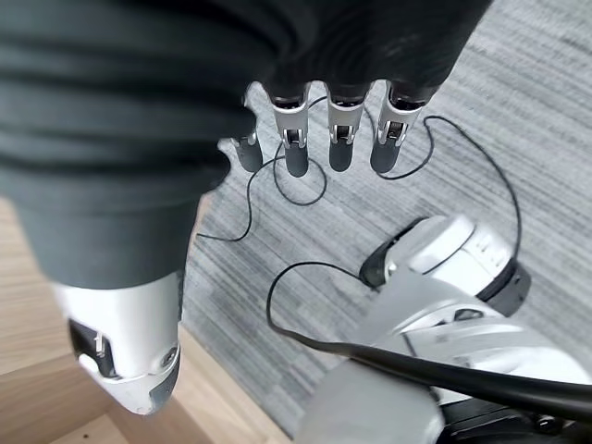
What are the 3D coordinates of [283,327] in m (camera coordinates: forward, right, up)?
(0.702, 0.005, -0.219)

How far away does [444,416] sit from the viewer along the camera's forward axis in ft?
0.441

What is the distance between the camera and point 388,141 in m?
0.147

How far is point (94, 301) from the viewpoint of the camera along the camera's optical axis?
5.9cm

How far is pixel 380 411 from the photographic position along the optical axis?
0.408 ft

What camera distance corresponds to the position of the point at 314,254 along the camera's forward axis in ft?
2.180

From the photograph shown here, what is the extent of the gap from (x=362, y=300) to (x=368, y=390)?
508 mm

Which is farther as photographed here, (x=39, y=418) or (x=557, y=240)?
(x=39, y=418)

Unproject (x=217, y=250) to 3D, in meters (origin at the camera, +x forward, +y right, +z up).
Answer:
(0.777, -0.169, -0.036)

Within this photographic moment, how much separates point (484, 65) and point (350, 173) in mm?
296

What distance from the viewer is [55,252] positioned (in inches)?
2.02

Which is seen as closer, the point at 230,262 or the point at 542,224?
the point at 542,224

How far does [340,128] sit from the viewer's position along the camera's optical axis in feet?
0.475

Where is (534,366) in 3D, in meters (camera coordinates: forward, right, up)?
(0.144, 0.126, -0.065)

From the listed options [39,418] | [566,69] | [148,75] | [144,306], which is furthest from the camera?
[39,418]

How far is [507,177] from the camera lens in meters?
0.510

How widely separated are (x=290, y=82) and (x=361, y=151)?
58.5 cm

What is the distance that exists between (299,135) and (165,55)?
106 millimetres

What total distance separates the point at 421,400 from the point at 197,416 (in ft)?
2.507

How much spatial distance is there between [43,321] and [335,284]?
0.544m

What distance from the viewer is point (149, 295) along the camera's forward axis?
0.063 metres

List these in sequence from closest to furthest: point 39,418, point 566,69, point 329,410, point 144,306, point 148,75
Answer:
1. point 148,75
2. point 144,306
3. point 329,410
4. point 566,69
5. point 39,418

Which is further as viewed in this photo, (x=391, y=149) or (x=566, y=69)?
(x=566, y=69)
